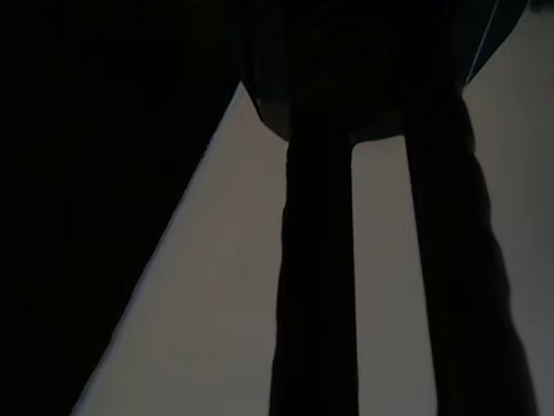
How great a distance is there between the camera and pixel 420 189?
0.197 ft

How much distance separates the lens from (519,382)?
0.050m

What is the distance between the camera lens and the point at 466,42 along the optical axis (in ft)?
0.232

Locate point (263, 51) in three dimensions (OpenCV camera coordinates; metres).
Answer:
(-0.002, -0.022, 0.070)

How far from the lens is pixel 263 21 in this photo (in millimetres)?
66

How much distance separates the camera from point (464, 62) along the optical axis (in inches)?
2.89

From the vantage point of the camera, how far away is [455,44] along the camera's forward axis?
0.071 metres

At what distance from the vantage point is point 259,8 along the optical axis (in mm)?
64

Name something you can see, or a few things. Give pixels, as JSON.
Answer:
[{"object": "dustpan", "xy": [396, 293]}]

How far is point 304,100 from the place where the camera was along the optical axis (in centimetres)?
6.8

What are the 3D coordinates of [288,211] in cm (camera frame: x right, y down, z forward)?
(0.2, 0.0, 6.4)
